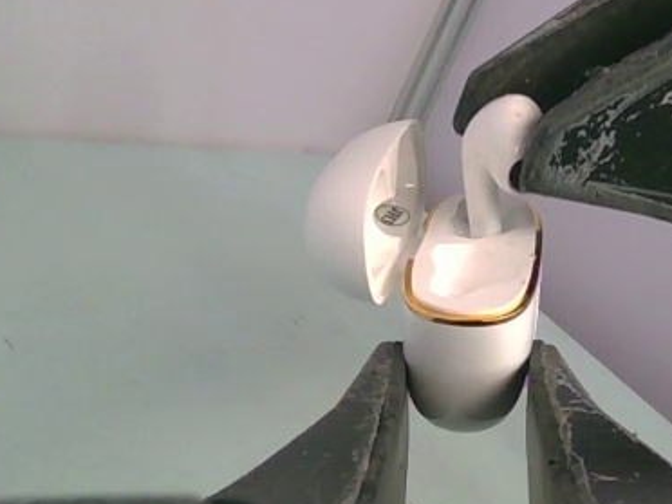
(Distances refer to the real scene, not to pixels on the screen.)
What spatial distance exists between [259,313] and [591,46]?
454mm

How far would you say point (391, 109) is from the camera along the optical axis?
900 millimetres

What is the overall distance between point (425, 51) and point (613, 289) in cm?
33.9

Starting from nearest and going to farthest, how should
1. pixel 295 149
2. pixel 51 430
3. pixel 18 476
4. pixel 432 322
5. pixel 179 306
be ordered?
pixel 432 322
pixel 18 476
pixel 51 430
pixel 179 306
pixel 295 149

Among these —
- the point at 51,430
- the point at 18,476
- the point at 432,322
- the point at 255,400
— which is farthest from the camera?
the point at 255,400

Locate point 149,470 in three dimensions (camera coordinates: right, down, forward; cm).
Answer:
(-9.4, 11.3, 42.3)

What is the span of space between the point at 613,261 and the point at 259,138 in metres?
0.377

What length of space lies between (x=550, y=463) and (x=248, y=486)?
3.6cm

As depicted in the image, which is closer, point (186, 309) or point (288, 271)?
point (186, 309)

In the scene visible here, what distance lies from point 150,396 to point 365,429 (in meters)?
0.388

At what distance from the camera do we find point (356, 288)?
12.5 centimetres

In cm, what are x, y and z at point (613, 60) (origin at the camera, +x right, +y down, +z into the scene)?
(5.3, -3.7, 14.3)

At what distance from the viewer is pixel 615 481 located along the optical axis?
0.257 ft

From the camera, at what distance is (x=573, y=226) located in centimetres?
76.3

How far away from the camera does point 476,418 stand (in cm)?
12.8

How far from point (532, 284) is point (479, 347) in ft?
0.046

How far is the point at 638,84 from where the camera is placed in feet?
0.405

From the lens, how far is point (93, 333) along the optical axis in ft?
1.634

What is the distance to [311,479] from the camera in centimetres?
8.5

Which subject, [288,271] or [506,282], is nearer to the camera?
[506,282]

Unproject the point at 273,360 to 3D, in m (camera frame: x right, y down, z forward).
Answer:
(-0.039, 0.073, 0.537)

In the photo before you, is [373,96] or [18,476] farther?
[373,96]

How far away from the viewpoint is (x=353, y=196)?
12.4 cm
